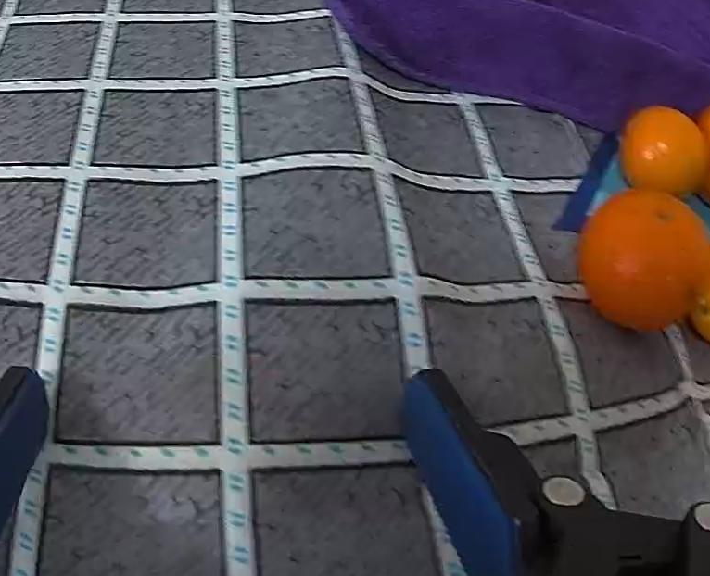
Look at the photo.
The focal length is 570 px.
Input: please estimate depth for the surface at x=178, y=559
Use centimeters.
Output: 9.7 cm
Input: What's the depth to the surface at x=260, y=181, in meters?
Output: 0.149 m
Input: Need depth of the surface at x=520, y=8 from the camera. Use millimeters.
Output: 171 mm
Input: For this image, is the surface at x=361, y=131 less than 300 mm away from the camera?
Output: yes
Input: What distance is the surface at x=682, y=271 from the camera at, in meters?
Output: 0.135 m
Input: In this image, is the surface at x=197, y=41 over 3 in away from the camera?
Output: yes
